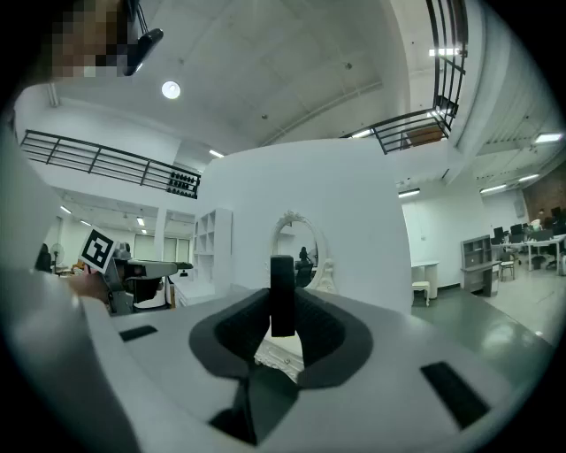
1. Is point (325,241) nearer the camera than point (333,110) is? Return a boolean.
true
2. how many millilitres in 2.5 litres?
2500 mL
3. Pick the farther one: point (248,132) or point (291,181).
point (248,132)
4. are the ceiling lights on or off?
The ceiling lights are on.
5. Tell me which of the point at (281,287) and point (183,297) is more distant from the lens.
point (183,297)
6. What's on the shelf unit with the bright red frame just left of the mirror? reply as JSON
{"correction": "The shelf unit left of the mirror is white, not red."}
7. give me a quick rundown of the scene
It's a fisheye view of a large indoor space with a high ceiling and an upper level behind dark railings. The gripper's black jaws are in the foreground, with a white wall and an ornate framed mirror ahead. Desks, chairs and shelving are spread out on both sides.
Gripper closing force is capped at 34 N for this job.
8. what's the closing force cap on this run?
The closing force is capped at 34 N.
